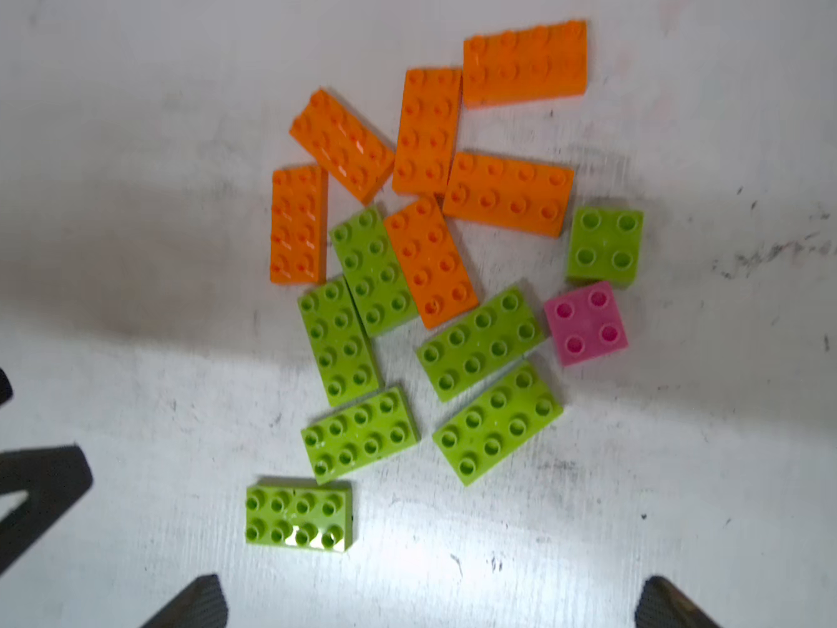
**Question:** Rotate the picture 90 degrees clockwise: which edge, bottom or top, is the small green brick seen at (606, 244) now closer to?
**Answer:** bottom

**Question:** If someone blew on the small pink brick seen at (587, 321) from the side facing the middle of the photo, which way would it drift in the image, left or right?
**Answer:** right

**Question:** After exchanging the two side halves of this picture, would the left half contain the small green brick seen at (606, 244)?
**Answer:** yes

